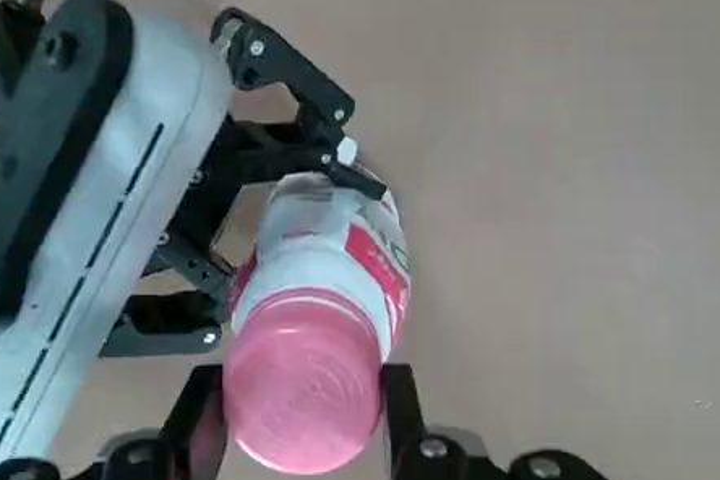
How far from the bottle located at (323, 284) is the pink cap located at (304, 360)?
roughly 0.029 m
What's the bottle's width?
roughly 0.046 m
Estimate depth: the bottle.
roughly 0.170 m
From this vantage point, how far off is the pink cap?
roughly 0.145 m
